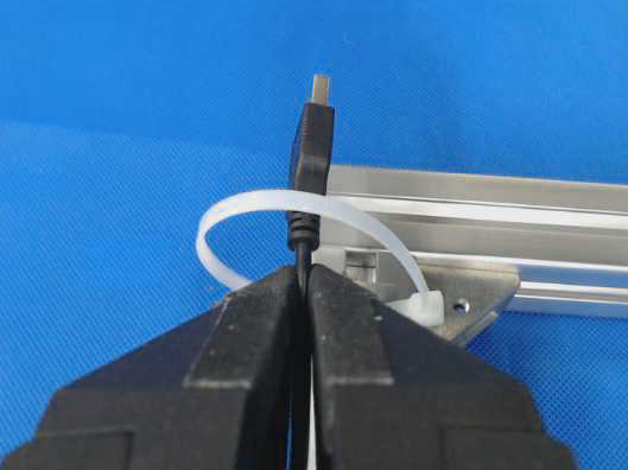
Which one is farther, camera-wise: the spot at pixel (468, 210) or the spot at pixel (359, 96)? Answer in a sentence.
Of the spot at pixel (468, 210) and the spot at pixel (359, 96), the more distant from the viewpoint is the spot at pixel (359, 96).
Could you check which is nearer to the camera, the spot at pixel (228, 102) or the spot at pixel (338, 260)? Answer in a sentence.
The nearer to the camera, of the spot at pixel (228, 102) and the spot at pixel (338, 260), is the spot at pixel (338, 260).
Distance, the spot at pixel (338, 260) to the spot at pixel (350, 69)? Measure in centimetres. Answer in a sentence.
Measured point to point, the spot at pixel (338, 260) and the spot at pixel (350, 69) are 9.9 cm apart.
What is the true 3D distance from the spot at pixel (355, 188) to the spot at pixel (228, 102)? Measure in centimetres. Answer in a sentence.
Taking depth into account, the spot at pixel (355, 188) and the spot at pixel (228, 102) are 7.3 cm apart.
Distance of the spot at pixel (355, 188) from the lens? Measure in centimetres. Tell me briefly.
The spot at pixel (355, 188) sits 21.3 cm from the camera.
How far apart are the spot at pixel (468, 210) and the spot at pixel (359, 96) in real space, point to point? Measure in centimetres. Answer in a sentence.
The distance of the spot at pixel (468, 210) from the spot at pixel (359, 96) is about 7.4 cm.
